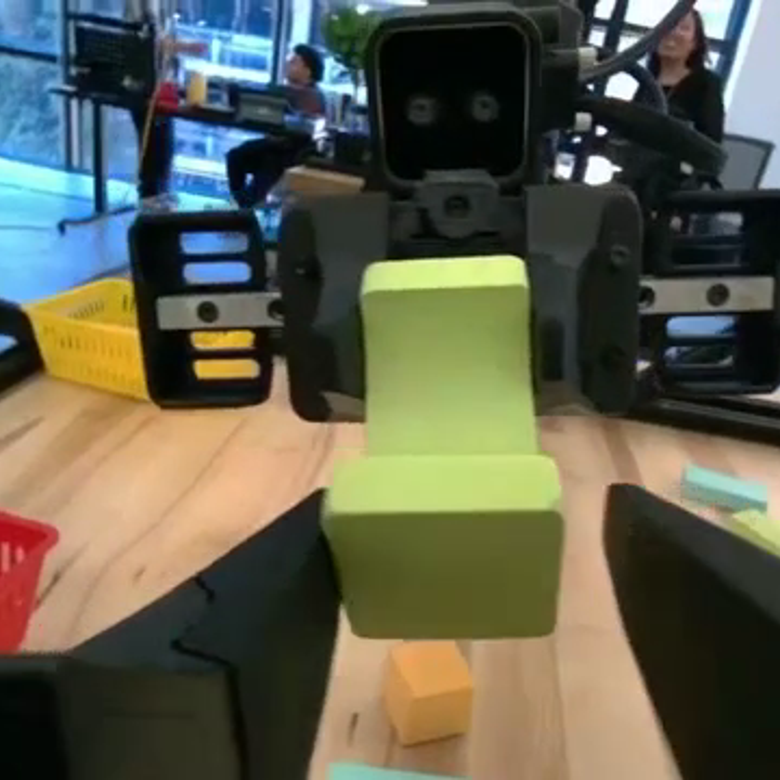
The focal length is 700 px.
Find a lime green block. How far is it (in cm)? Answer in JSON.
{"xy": [443, 523], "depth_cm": 8.9}
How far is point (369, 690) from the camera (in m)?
0.32
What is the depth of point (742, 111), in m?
4.01
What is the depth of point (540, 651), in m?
0.36
